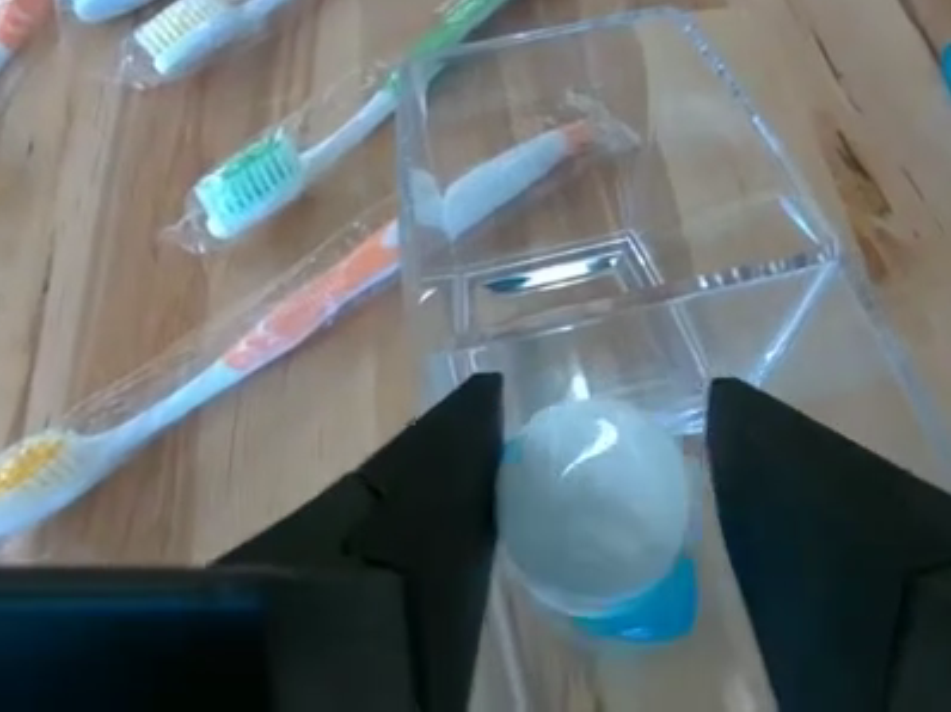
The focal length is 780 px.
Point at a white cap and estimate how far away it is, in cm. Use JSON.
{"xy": [588, 467], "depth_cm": 8.6}
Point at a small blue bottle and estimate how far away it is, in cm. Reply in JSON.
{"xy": [598, 534], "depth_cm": 8.4}
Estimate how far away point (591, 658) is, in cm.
16.4
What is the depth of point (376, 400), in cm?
19.2
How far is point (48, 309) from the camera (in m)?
0.205
